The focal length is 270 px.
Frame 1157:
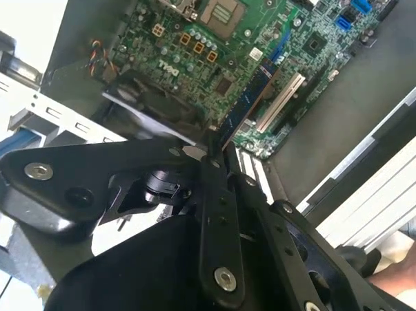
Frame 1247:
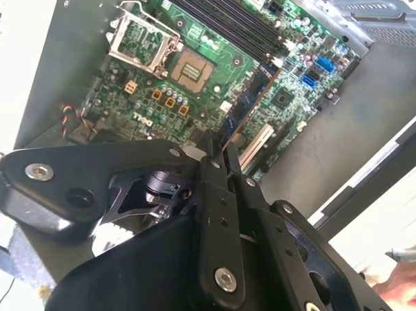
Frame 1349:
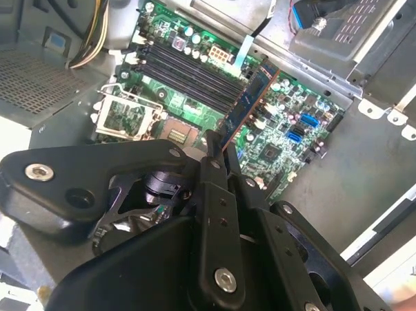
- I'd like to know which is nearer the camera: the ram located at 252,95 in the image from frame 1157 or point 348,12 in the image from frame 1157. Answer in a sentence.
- Comparing the ram located at 252,95 in the image from frame 1157 with point 348,12 in the image from frame 1157, the nearer to the camera is the ram located at 252,95 in the image from frame 1157.
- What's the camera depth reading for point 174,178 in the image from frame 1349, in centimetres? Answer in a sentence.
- Seen from the camera, point 174,178 in the image from frame 1349 lies at a depth of 11.3 centimeters.
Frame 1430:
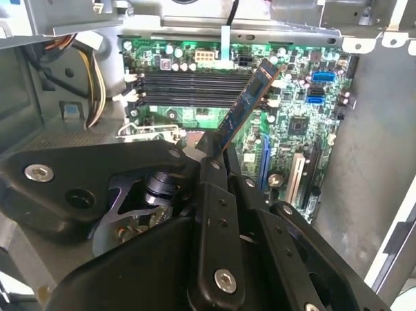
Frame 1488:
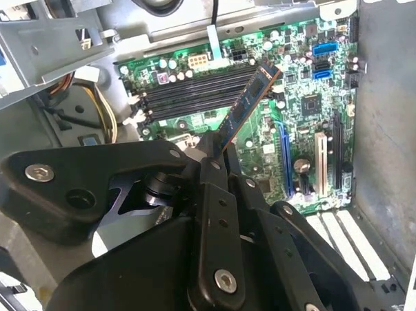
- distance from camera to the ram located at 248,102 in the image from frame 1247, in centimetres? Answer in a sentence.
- The camera is separated from the ram located at 248,102 in the image from frame 1247 by 14.6 centimeters.
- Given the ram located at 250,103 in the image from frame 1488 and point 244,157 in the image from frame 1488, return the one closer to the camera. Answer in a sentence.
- Checking the ram located at 250,103 in the image from frame 1488 against point 244,157 in the image from frame 1488, the one with less depth is the ram located at 250,103 in the image from frame 1488.
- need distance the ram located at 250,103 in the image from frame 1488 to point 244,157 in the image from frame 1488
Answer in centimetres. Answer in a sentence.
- From the ram located at 250,103 in the image from frame 1488 to point 244,157 in the image from frame 1488 it is 19.5 centimeters.
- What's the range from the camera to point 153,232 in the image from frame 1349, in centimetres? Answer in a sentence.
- The z-distance from the camera to point 153,232 in the image from frame 1349 is 7.6 centimeters.
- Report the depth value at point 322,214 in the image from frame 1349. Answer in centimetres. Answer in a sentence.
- The range from the camera to point 322,214 in the image from frame 1349 is 28.2 centimeters.
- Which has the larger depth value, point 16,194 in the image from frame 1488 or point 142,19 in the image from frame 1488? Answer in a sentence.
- Of point 16,194 in the image from frame 1488 and point 142,19 in the image from frame 1488, the more remote from the camera is point 142,19 in the image from frame 1488.
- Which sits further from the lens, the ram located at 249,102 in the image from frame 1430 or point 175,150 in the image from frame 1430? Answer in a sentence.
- Between point 175,150 in the image from frame 1430 and the ram located at 249,102 in the image from frame 1430, the greater distance from the camera belongs to the ram located at 249,102 in the image from frame 1430.
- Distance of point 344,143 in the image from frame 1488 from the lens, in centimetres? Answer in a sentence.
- From the lens, point 344,143 in the image from frame 1488 is about 32.4 centimeters away.
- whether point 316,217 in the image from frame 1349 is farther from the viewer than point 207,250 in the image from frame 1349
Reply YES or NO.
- YES
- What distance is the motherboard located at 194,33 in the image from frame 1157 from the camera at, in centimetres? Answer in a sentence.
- The distance between the lens and the motherboard located at 194,33 in the image from frame 1157 is 31.0 centimeters.
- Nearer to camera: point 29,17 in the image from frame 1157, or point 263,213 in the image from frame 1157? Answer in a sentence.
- When point 29,17 in the image from frame 1157 and point 263,213 in the image from frame 1157 are compared by distance to the camera, the closer is point 263,213 in the image from frame 1157.
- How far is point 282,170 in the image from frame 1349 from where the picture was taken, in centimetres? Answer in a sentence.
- The depth of point 282,170 in the image from frame 1349 is 34.5 centimeters.
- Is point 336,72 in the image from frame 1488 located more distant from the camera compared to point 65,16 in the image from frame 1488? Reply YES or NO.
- YES
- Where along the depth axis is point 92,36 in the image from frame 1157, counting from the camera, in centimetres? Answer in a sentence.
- The distance from the camera to point 92,36 in the image from frame 1157 is 25.3 centimeters.
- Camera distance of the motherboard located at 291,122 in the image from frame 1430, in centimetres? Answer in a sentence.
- From the lens, the motherboard located at 291,122 in the image from frame 1430 is about 31.4 centimeters away.
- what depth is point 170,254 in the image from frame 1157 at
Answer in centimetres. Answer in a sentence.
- From where the picture was taken, point 170,254 in the image from frame 1157 is about 7.2 centimeters away.
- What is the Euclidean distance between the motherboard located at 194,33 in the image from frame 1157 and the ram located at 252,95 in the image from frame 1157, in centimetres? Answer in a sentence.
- The straight-line distance between the motherboard located at 194,33 in the image from frame 1157 and the ram located at 252,95 in the image from frame 1157 is 20.2 centimeters.
